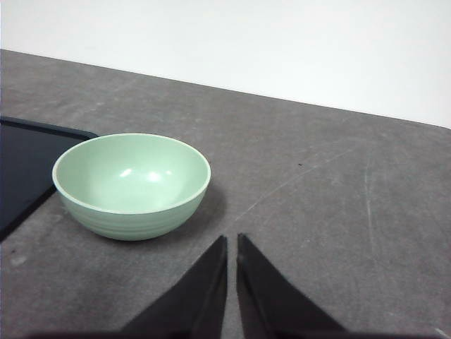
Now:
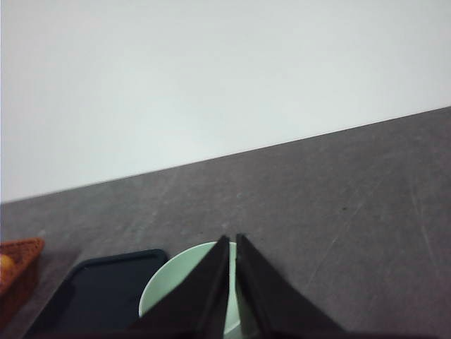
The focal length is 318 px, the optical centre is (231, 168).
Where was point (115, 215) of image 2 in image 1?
[52, 90]
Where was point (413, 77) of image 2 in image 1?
[400, 80]
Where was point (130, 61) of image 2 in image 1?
out of view
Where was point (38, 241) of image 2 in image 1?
out of view
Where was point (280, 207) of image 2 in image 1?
[238, 144]
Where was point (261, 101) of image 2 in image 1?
[254, 41]
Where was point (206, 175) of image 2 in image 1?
[169, 92]
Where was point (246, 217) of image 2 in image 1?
[200, 140]
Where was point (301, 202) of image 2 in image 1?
[260, 146]
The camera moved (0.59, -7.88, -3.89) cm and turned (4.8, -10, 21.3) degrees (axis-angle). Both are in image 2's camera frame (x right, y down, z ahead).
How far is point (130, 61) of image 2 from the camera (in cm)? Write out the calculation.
In image 1: out of view, so can't triangulate
Estimated depth ≈ 69.8 cm
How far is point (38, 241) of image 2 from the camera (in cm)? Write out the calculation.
In image 1: out of view, so can't triangulate
Estimated depth ≈ 50.3 cm
